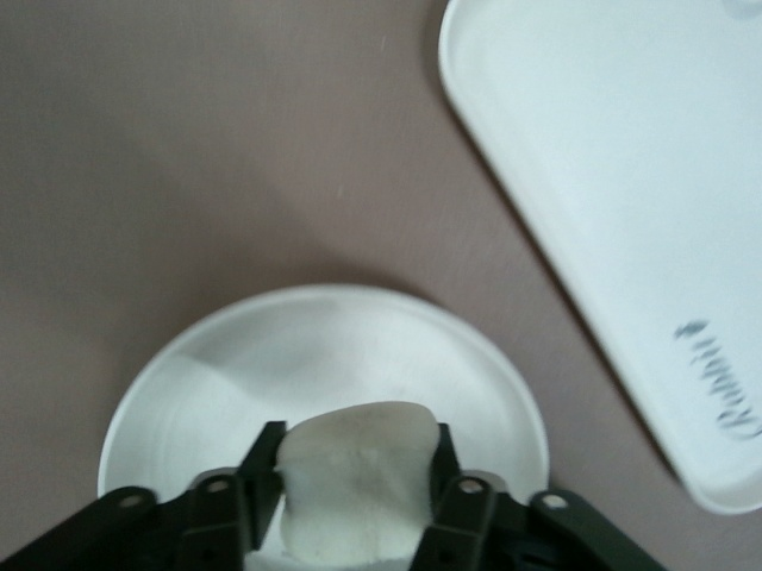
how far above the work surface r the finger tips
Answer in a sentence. To bring its tips level with the work surface, the hand must descend 5.6cm.
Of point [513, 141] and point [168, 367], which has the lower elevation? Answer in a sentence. The one that's lower is point [513, 141].
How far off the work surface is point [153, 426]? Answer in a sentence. Measured up from the work surface, point [153, 426] is at 1.8cm.
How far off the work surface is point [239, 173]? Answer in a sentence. Point [239, 173] is 0.0cm above the work surface.
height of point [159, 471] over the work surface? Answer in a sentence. Relative to the work surface, the height of point [159, 471] is 1.6cm.
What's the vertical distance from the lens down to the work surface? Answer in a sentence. The lens's height over the work surface is 19.9cm.
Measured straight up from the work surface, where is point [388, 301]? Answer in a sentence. Measured up from the work surface, point [388, 301] is at 1.7cm.
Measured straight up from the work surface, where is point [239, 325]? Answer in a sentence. Measured up from the work surface, point [239, 325] is at 1.6cm.
